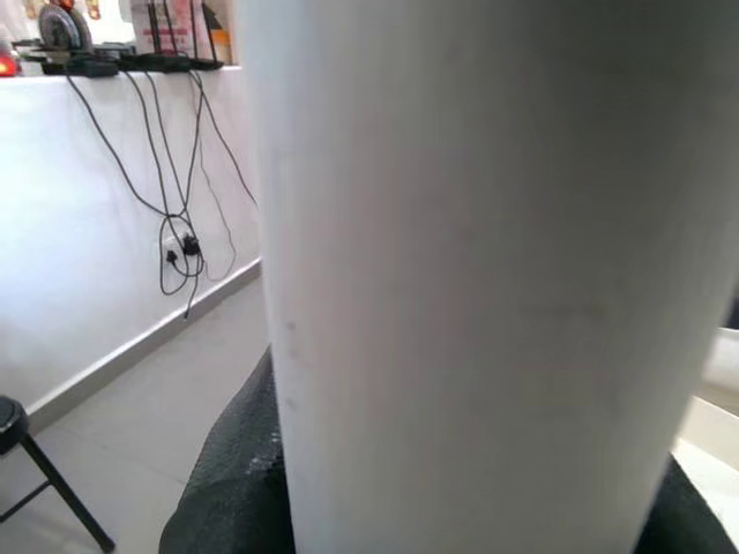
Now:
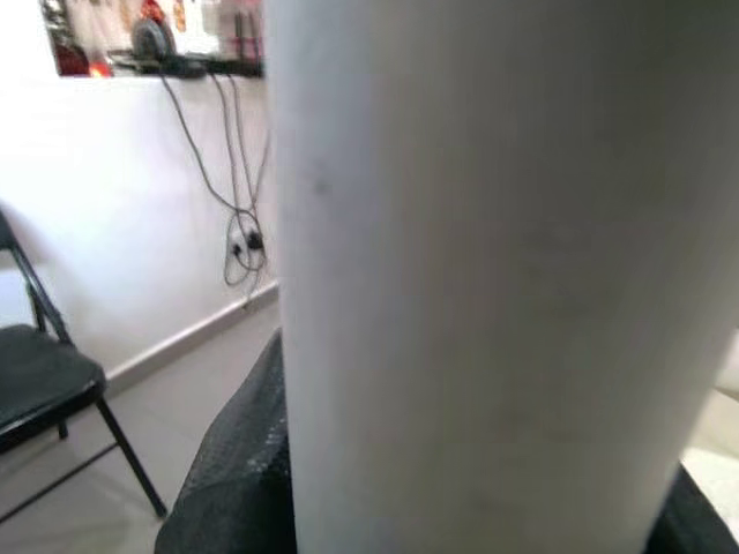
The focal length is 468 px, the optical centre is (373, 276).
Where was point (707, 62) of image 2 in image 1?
out of view
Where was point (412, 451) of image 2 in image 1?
out of view
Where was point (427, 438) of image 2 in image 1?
out of view
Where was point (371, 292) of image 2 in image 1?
out of view
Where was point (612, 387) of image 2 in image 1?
out of view
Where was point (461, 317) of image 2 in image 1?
out of view
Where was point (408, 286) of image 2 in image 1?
out of view
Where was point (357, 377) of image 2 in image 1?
out of view
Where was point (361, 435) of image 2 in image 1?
out of view
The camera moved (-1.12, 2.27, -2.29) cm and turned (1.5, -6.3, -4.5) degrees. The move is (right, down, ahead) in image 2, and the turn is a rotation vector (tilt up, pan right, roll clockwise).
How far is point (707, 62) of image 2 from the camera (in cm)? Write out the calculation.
Match in image 1: out of view, so can't triangulate
Depth ≈ 4.6 cm
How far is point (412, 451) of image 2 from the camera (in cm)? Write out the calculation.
Match in image 1: out of view, so can't triangulate
Depth ≈ 6.4 cm
